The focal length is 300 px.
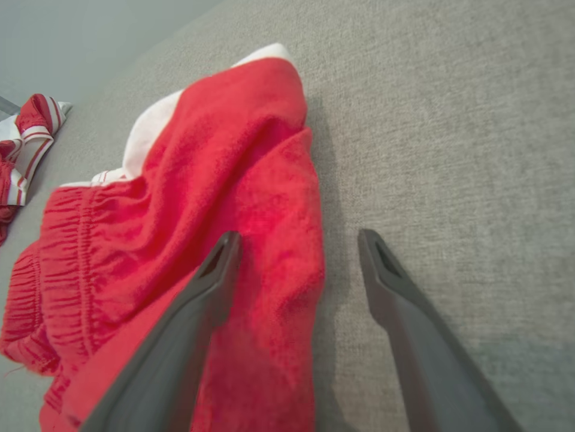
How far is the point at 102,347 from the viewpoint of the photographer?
102 millimetres

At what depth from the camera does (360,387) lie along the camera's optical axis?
9.3cm

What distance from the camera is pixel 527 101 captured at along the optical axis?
3.74 inches

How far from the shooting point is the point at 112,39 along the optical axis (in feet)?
2.05

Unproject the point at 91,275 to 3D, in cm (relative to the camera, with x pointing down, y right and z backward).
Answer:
(2.1, -6.9, -10.3)

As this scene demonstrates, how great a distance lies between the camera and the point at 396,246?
10.1 cm

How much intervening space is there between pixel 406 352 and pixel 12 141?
1.413 ft

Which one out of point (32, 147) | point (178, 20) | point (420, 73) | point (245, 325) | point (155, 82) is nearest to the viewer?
point (245, 325)

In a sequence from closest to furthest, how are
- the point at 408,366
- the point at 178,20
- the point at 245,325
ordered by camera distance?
1. the point at 408,366
2. the point at 245,325
3. the point at 178,20

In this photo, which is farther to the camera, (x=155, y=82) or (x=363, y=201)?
(x=155, y=82)

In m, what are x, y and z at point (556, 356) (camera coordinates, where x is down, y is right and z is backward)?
(0.036, 0.069, -0.073)

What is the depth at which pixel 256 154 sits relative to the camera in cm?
10.3

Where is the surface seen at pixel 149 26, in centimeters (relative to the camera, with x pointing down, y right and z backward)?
(-39.0, -28.4, -59.4)

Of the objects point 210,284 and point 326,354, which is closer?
point 210,284

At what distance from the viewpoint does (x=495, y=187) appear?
0.301 ft

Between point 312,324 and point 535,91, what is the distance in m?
0.11

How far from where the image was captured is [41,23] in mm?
593

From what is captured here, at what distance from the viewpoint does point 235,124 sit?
100 mm

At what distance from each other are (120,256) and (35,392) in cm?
18.6

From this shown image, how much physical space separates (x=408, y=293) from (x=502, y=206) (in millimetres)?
43

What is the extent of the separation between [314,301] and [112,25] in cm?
75.0

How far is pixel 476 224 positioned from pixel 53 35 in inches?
34.42

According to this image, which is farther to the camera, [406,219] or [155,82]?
[155,82]
